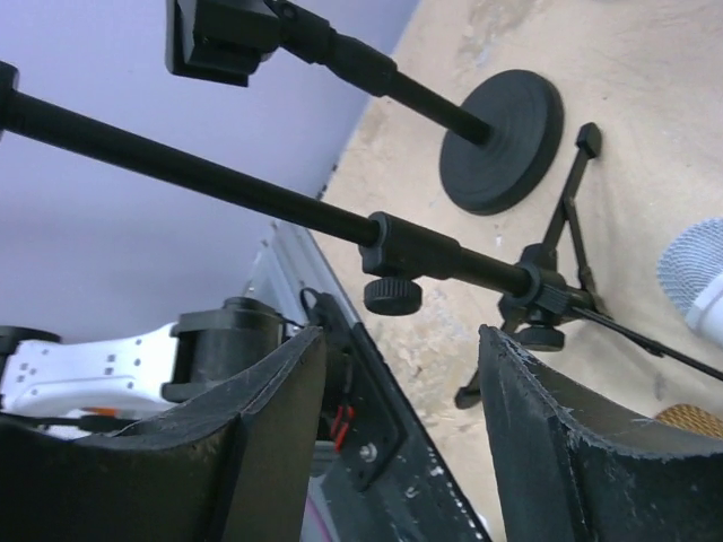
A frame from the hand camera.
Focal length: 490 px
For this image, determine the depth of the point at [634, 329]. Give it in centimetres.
25 centimetres.
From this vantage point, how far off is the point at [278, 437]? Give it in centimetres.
9 centimetres.
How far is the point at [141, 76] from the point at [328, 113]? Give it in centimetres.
21 centimetres.
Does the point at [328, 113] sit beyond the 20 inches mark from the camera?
Yes.
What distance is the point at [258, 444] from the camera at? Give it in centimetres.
8 centimetres.
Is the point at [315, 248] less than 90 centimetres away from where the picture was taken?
Yes.
